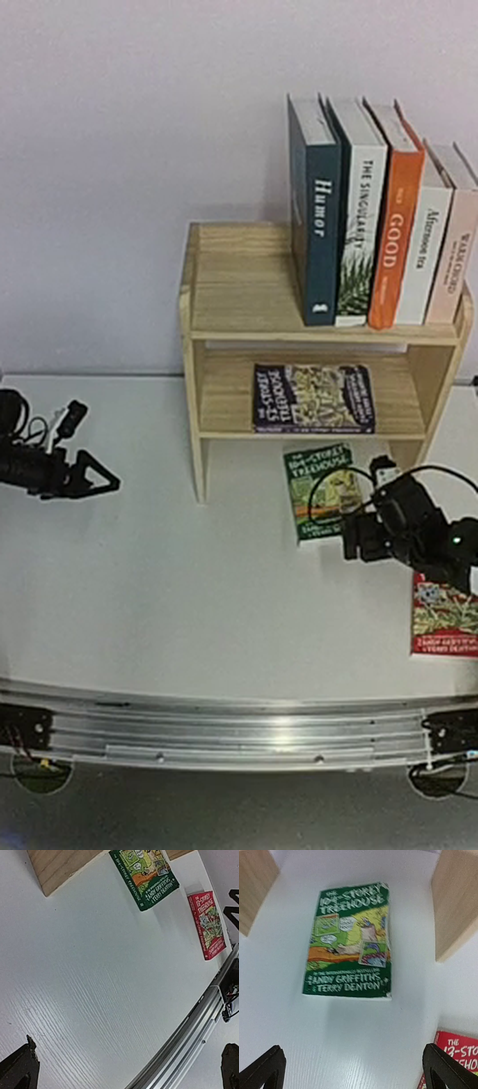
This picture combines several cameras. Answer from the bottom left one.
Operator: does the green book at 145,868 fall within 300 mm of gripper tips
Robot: Nope
